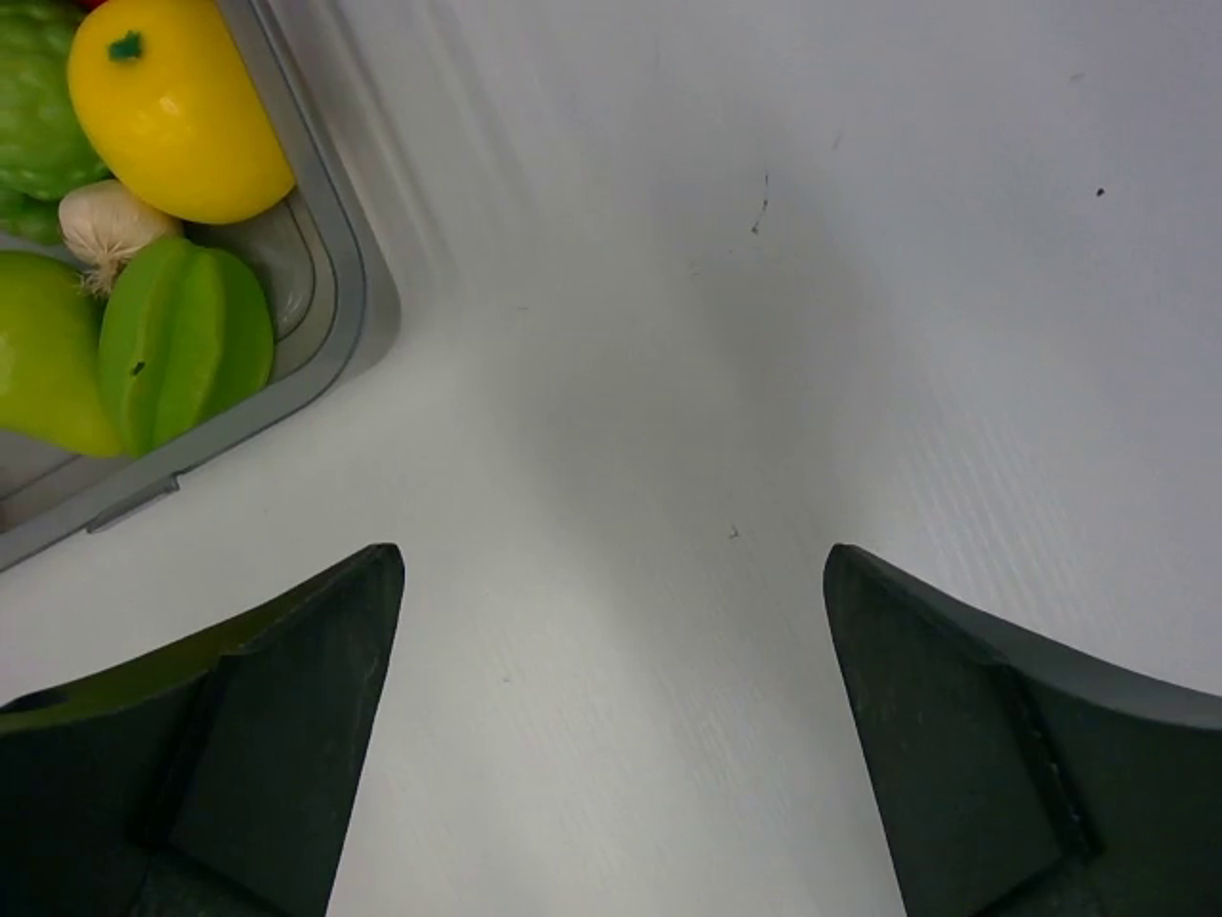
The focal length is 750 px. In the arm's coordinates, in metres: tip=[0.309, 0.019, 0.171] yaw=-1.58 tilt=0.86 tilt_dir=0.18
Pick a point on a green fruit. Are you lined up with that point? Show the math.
Green fruit: at (184, 352)
Going straight down, the gripper lands at: (695, 501)
Gap right in the image ≈ -0.196 m
Gap up in the image ≈ 0.060 m
Image right, in the arm's axes = (cos(yaw), sin(yaw)) = (cos(-1.58), sin(-1.58)) = (-0.009, -1.000)
Image up, in the arm's axes = (-sin(yaw), cos(yaw)) = (1.000, -0.009)
Move = gap right × image right + gap up × image up = -0.196 × (-0.009, -1.000) + 0.060 × (1.000, -0.009) = (0.062, 0.195) m
New position = tip + move = (0.309, 0.019) + (0.062, 0.195) = (0.371, 0.214) m
Length of the move = √(0.062² + 0.195²) = 0.205 m
Lined up (within 0.02 m)? 0.205 ≥ 0.02, so no
